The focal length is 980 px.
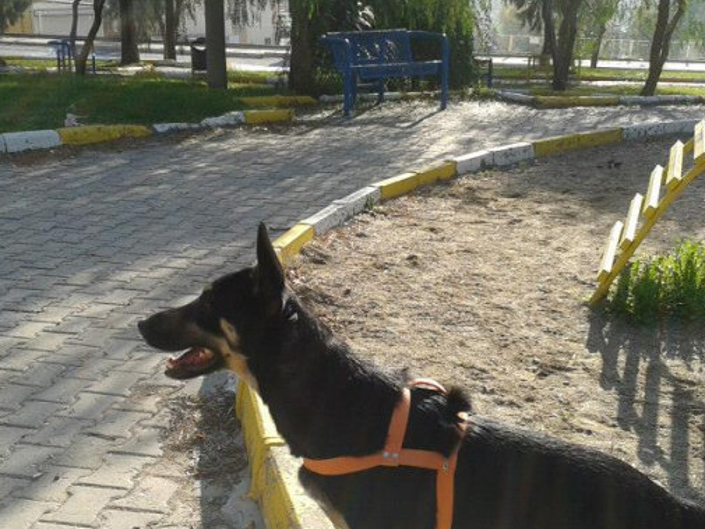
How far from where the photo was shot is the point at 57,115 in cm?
1419

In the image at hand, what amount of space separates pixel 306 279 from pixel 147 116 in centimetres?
833

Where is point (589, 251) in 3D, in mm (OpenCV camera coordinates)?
(1967, -102, 8137)

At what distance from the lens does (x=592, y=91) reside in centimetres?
2945

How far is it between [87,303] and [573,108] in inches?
541

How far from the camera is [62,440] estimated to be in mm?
4751

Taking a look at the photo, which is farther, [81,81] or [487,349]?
[81,81]

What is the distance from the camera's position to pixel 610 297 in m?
6.65

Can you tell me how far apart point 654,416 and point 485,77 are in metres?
21.5

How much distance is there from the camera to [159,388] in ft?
17.8

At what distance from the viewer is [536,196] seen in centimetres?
1041

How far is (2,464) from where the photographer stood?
14.7 ft

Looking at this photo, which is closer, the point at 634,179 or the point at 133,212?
the point at 133,212

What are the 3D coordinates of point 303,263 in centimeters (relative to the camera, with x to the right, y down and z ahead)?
(-38, -1, 751)

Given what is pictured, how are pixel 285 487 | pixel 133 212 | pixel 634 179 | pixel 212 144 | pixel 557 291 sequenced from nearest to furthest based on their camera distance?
pixel 285 487
pixel 557 291
pixel 133 212
pixel 634 179
pixel 212 144

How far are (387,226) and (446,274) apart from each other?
5.20ft

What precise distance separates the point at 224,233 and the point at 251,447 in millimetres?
4378

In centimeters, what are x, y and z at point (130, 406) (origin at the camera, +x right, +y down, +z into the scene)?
(-119, 76, 518)

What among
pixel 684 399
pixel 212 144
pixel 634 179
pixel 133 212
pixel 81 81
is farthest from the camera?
pixel 81 81

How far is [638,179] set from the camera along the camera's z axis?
11.2 metres

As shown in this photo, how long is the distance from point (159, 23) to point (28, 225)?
124 ft

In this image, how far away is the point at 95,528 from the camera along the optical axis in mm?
3991

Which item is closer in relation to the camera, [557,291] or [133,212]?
[557,291]
